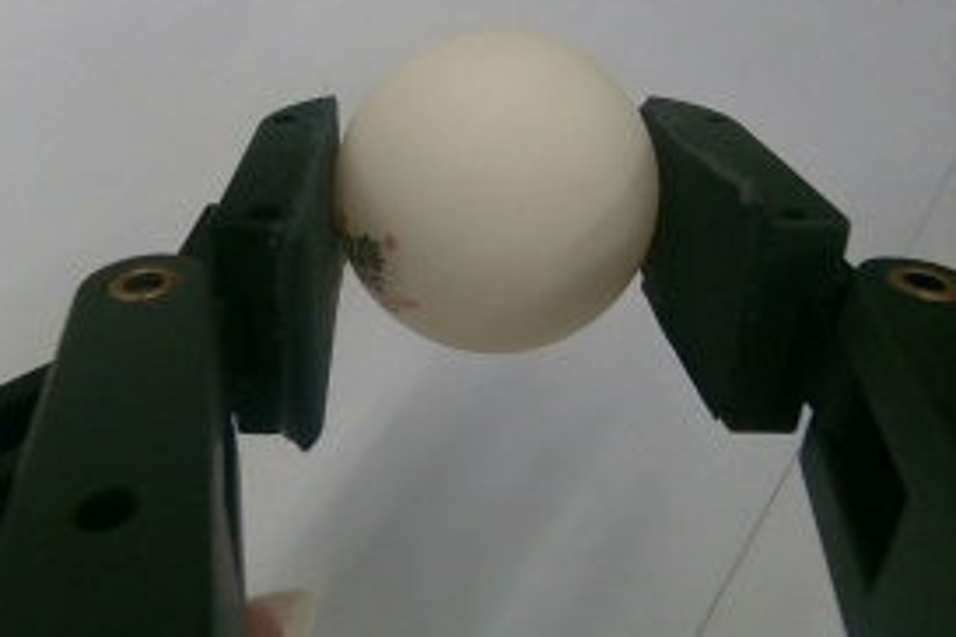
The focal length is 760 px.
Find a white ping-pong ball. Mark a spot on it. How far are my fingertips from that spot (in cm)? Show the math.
Where the fingertips would meet: at (474, 194), depth ~ 10.8 cm
White ping-pong ball: at (470, 239), depth ~ 9.4 cm
Ahead = object depth - fingertip depth = 9.4 - 10.8 = -1.4 cm
Right of the fingertips ~ -0.1 cm
Down from the fingertips ~ 0.6 cm
Straight-line distance = sqrt(ahead**2 + right**2 + down**2) = sqrt((-1.4)**2 + (-0.1)**2 + 0.6**2) = 1.5 cm
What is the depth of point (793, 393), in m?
0.088
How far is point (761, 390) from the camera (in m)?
0.088
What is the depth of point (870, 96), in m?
0.225
